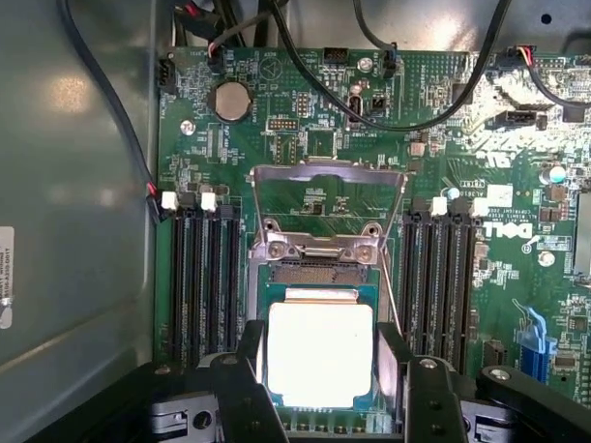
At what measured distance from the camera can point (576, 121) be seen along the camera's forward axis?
20.0 centimetres

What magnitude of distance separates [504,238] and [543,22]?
4.87 inches

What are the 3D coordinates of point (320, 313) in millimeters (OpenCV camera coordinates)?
(9, 34, 140)

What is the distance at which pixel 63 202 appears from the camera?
13.5cm

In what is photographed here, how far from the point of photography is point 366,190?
0.678ft

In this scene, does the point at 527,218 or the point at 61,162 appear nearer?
the point at 61,162

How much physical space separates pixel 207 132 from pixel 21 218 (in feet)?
0.366

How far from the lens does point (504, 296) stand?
0.676 feet

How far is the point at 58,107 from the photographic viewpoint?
13.0 centimetres

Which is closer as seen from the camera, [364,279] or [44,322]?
[44,322]

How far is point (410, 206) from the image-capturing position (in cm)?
19.1

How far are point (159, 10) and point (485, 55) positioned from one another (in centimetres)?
17.1

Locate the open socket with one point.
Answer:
(317, 278)

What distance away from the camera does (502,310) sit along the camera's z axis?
8.12 inches

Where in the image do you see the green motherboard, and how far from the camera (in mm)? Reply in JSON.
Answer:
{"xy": [301, 134], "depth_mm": 207}

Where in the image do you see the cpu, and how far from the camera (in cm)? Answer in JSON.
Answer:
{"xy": [321, 354], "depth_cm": 13.8}

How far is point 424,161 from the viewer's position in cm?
20.5

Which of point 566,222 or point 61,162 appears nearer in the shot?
point 61,162

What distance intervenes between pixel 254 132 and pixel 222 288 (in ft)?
0.289

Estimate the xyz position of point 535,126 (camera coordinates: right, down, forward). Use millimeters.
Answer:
(127, -50, 202)
